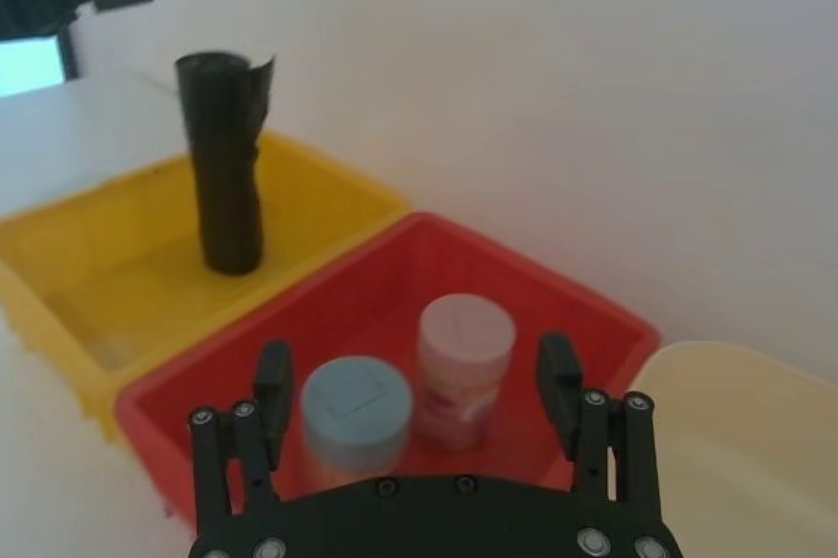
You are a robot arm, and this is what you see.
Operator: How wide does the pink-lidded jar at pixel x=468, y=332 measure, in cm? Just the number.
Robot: 4.5
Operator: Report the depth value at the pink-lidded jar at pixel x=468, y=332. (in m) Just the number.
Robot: 0.310
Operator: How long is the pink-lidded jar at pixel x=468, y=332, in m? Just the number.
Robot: 0.089
